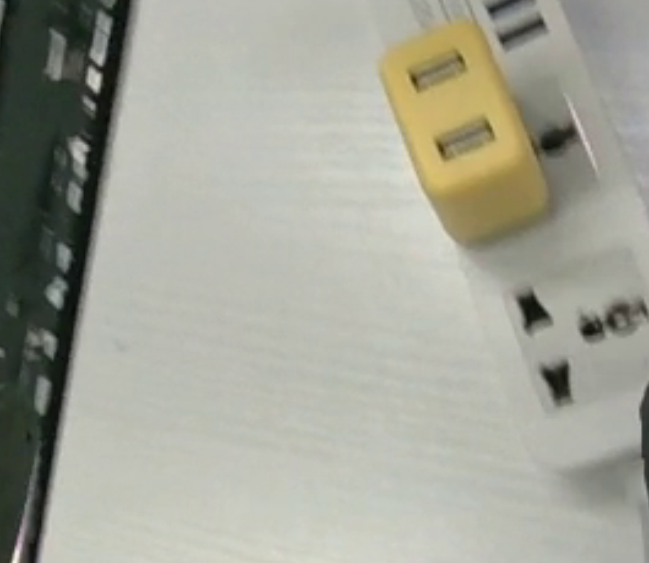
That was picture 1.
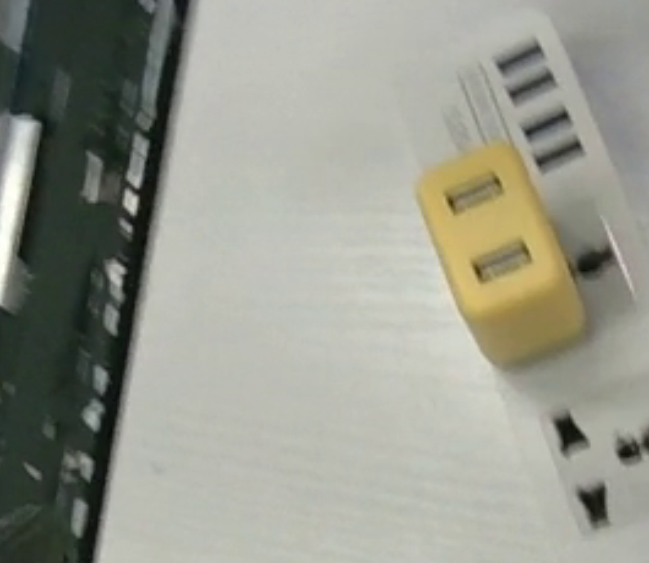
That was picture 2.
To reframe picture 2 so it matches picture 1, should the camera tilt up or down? Down.
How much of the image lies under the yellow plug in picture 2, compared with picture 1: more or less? Less.
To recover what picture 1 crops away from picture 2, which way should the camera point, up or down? Up.
